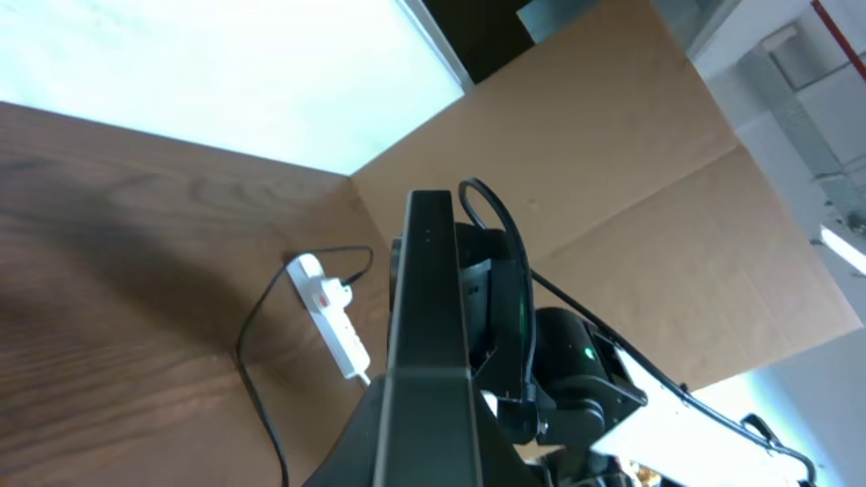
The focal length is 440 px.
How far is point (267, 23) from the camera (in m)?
0.52
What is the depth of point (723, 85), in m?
3.20
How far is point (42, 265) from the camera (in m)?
0.38
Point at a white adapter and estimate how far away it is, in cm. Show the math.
Pixel: (326, 296)
Edges: (304, 252), (366, 370)
Apparent size = √((366 − 304)² + (370 − 252)²) = 133 px
Actual size ≈ 21.4 cm
Depth = focal length × actual size / apparent size = 440 × 21.4 / 133 = 70.8 cm
